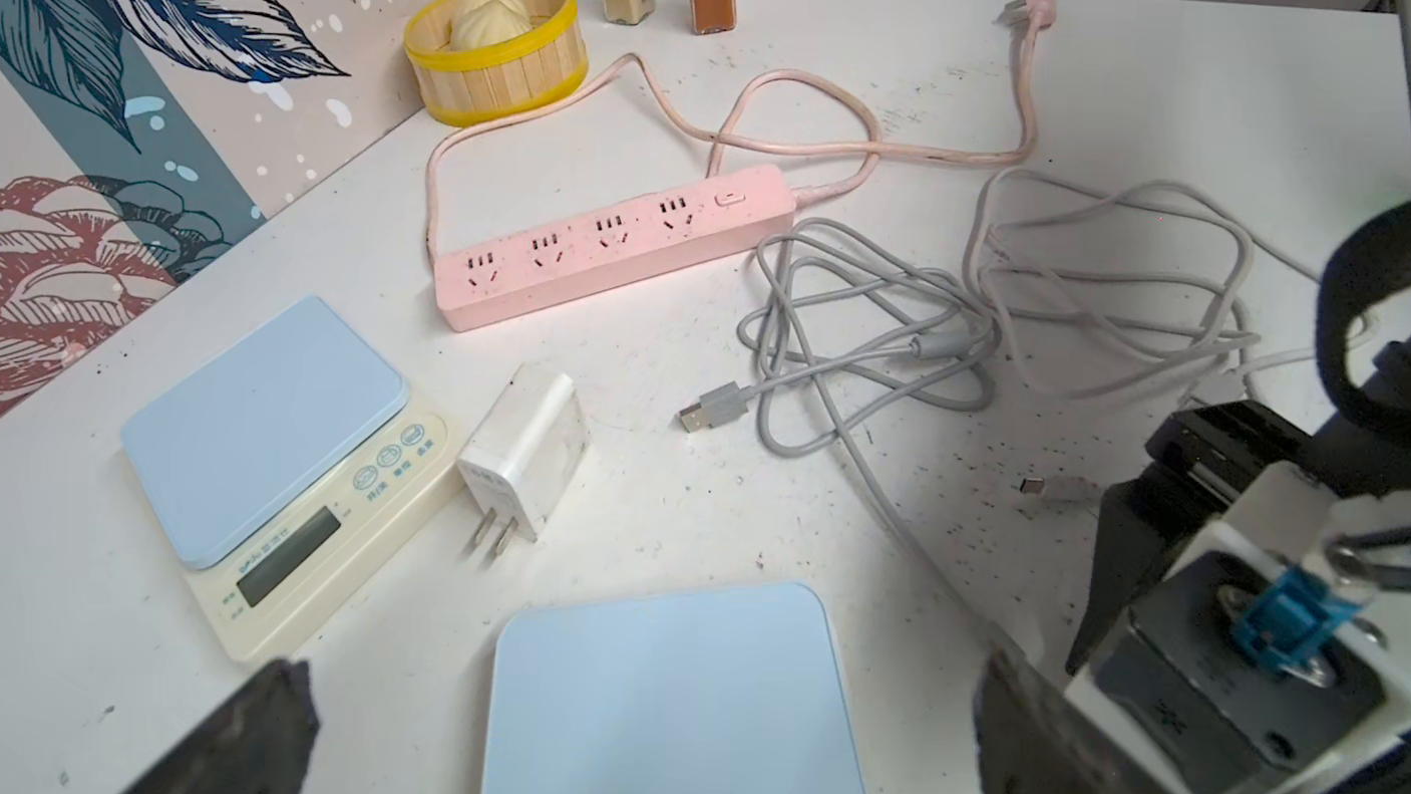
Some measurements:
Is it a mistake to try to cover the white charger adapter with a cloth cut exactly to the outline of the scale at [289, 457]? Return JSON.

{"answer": "no"}

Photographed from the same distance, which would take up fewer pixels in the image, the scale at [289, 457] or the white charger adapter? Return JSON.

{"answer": "the white charger adapter"}

